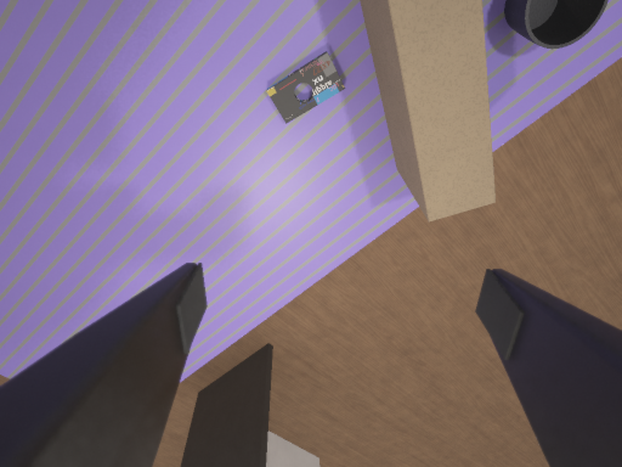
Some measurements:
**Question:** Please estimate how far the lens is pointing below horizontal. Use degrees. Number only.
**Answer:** 58

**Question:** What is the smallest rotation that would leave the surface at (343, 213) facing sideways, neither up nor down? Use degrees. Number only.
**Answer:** 90

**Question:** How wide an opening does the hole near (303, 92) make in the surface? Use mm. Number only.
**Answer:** 19

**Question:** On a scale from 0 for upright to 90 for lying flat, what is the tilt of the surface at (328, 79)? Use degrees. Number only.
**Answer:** 90

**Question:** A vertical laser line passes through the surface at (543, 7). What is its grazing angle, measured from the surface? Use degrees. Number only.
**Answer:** 90

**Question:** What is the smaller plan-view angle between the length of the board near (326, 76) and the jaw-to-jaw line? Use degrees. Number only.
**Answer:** 31

